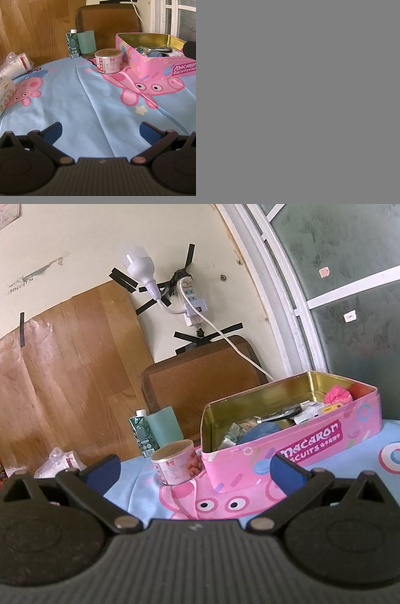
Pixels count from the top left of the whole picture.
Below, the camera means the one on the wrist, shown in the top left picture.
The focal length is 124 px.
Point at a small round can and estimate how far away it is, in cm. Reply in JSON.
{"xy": [109, 61], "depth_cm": 33.4}
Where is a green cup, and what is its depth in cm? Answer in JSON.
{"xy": [86, 42], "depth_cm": 50.6}
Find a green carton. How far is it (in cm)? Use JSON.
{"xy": [73, 45], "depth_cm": 49.9}
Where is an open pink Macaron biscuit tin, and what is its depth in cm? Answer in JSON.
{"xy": [162, 70], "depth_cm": 29.5}
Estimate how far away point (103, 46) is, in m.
0.60
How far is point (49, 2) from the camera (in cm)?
39.9
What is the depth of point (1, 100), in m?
0.25
